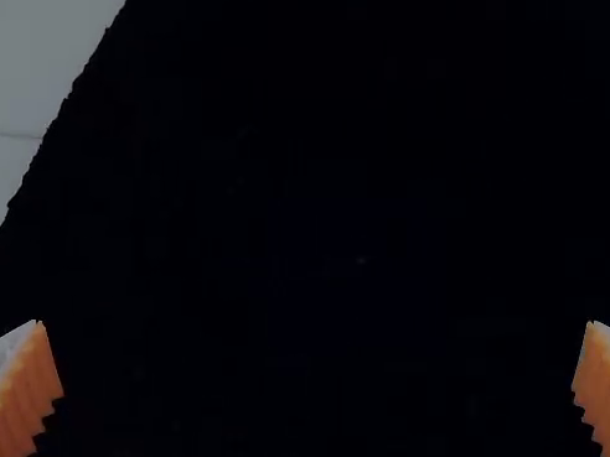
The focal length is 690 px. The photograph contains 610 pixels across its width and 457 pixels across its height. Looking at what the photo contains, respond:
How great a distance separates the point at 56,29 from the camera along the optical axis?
1.178ft

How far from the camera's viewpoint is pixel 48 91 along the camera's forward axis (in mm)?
329

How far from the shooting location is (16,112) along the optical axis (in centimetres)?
32.3

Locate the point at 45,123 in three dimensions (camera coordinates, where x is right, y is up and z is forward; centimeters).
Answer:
(-13.1, 5.3, 31.8)

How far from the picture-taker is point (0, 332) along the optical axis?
24.0 centimetres

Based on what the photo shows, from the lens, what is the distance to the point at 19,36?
360 millimetres

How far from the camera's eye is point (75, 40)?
0.350 metres

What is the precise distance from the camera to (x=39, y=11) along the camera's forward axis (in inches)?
14.65

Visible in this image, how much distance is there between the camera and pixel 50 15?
369 mm

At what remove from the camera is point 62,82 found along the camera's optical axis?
13.06 inches

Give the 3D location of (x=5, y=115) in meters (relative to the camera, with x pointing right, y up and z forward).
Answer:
(-0.158, 0.059, 0.323)

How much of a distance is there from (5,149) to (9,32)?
3.99 inches

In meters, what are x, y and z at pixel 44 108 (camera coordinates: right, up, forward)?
(-0.135, 0.062, 0.323)
